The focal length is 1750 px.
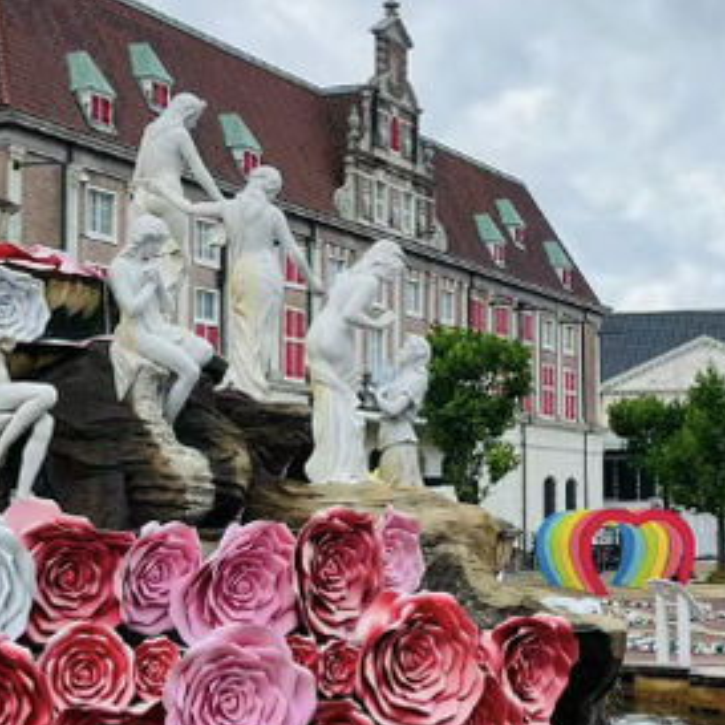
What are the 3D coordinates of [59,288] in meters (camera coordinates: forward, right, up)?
(12.95, -2.23, 0.55)

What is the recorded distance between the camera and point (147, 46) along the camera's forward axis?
56.3 m

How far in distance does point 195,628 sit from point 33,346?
148 inches

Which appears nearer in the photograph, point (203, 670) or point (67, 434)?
point (203, 670)

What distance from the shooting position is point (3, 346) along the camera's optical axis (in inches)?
414

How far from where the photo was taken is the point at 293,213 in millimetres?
61207

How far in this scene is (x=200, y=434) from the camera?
36.7 ft

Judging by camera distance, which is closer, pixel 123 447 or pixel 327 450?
pixel 123 447

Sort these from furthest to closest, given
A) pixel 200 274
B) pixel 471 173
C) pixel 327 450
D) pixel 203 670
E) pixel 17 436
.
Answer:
1. pixel 471 173
2. pixel 200 274
3. pixel 327 450
4. pixel 17 436
5. pixel 203 670

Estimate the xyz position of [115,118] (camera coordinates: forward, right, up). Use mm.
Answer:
(52146, -7319, 7237)

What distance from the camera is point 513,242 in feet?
261

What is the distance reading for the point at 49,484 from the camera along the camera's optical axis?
10.5m

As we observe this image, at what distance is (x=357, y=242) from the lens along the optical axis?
216 feet

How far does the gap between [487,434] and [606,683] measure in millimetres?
50894

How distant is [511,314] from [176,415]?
66272 mm

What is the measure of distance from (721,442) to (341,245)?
52.9 ft

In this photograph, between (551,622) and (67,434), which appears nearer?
(551,622)

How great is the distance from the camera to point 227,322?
564 inches

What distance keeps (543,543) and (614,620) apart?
34.2 ft

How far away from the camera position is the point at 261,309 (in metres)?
14.4

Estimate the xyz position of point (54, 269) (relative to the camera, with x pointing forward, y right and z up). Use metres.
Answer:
(13.04, -2.29, 0.69)

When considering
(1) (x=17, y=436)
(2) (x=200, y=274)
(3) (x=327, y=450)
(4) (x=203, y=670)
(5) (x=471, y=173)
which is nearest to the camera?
(4) (x=203, y=670)

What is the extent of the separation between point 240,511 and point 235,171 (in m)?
48.4
